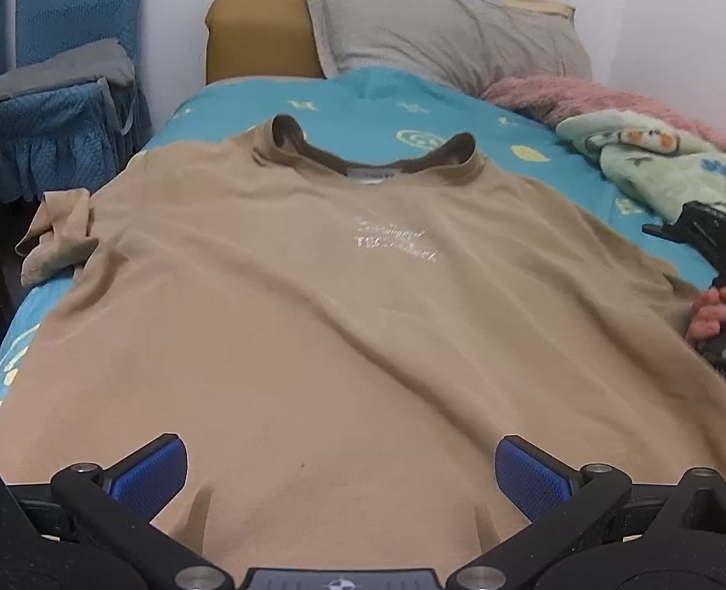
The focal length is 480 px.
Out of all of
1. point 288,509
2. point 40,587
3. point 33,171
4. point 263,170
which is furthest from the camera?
point 33,171

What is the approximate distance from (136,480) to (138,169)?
41.0 cm

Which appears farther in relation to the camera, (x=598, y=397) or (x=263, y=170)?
(x=263, y=170)

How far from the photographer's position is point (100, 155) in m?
0.795

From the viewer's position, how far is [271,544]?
16.2 cm

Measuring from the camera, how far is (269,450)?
7.69 inches

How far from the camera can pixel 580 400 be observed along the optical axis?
248mm

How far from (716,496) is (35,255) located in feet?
1.384

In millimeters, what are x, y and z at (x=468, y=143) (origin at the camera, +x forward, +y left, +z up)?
(477, -110, 158)

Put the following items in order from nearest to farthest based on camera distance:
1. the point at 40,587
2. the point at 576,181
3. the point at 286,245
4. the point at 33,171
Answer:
the point at 40,587
the point at 286,245
the point at 576,181
the point at 33,171

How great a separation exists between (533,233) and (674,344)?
0.534ft

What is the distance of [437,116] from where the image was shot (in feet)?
2.552

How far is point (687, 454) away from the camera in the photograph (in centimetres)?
22.6

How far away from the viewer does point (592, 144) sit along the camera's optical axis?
2.295 ft

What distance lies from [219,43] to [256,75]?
0.115 meters

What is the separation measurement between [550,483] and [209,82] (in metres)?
1.085

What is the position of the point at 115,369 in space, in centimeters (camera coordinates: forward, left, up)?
(22.6, 12.9, -3.7)

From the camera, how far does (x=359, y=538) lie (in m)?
0.169

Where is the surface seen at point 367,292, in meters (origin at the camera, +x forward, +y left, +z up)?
(0.297, -0.003, 0.001)

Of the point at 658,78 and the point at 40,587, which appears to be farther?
the point at 658,78

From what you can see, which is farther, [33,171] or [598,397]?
[33,171]

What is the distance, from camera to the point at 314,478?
0.188 m

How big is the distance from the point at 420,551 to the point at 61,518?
0.445 ft
